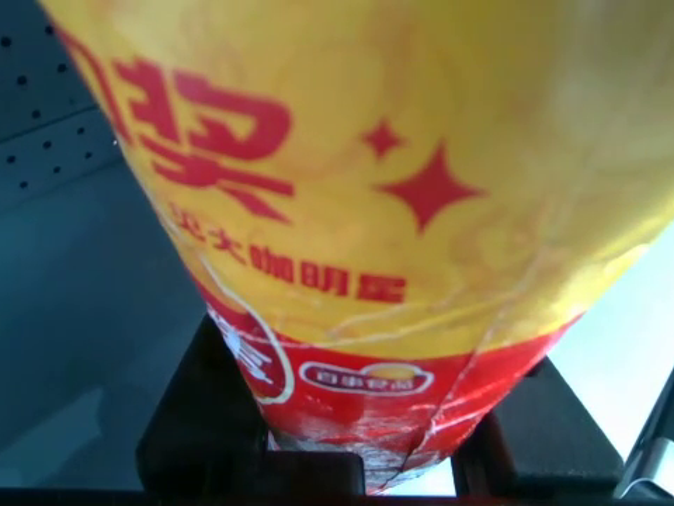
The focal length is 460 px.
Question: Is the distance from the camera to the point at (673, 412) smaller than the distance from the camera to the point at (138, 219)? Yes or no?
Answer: No.

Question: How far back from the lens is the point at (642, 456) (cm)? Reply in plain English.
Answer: That's 38.8 centimeters.

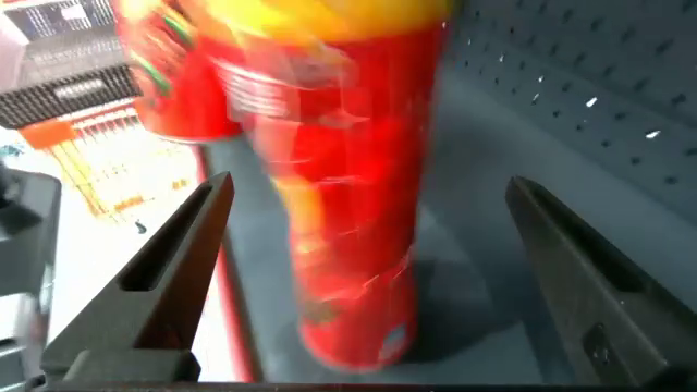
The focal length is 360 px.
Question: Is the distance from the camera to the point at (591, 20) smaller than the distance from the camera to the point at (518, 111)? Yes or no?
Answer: Yes.

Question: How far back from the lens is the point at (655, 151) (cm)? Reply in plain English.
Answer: That's 25.1 centimeters.

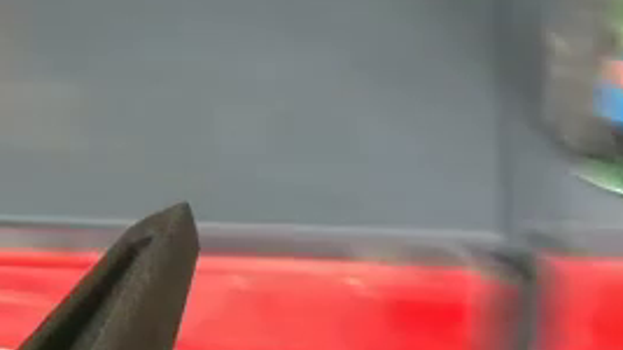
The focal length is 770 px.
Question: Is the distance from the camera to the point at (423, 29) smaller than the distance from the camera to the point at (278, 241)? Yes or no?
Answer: No.

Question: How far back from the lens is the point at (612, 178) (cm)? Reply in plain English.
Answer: That's 24.0 centimeters.

